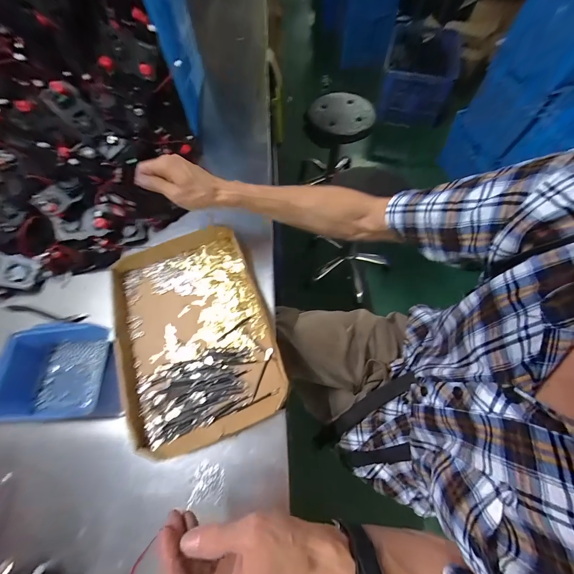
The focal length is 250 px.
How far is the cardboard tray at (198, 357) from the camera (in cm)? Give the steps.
Opposite edges: (158, 243), (215, 443)
Physical span ≈ 35.2 cm
Span in pixels = √((215 - 158)² + (443 - 243)²) = 208 px
Distance = focal length × physical span / span in pixels = 250 × 35.2 / 208 = 42.3 cm
